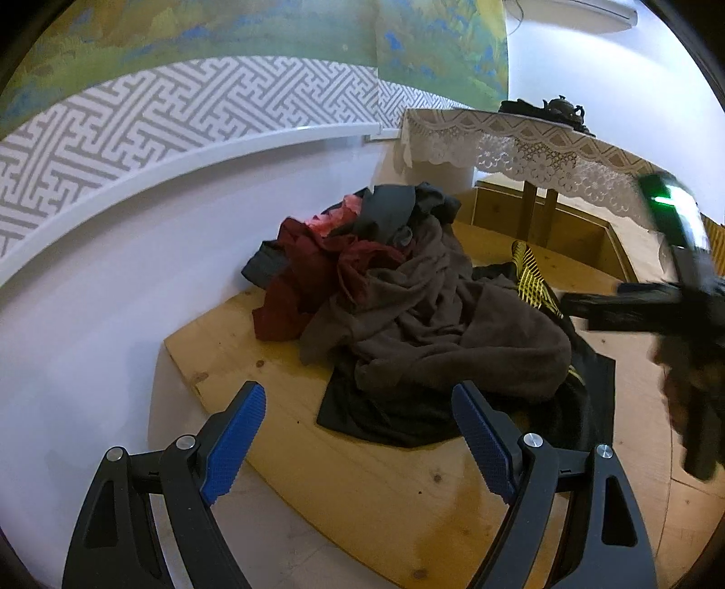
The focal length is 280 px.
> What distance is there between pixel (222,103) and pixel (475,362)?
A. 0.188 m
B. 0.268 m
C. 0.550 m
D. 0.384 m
D. 0.384 m
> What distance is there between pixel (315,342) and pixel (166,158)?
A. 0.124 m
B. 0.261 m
B. 0.261 m
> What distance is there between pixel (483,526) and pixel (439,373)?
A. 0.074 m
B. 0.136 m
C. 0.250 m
B. 0.136 m
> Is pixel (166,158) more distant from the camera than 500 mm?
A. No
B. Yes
A. No
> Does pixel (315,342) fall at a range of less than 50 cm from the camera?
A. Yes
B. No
A. Yes
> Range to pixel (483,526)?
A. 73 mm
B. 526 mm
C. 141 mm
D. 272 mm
C. 141 mm
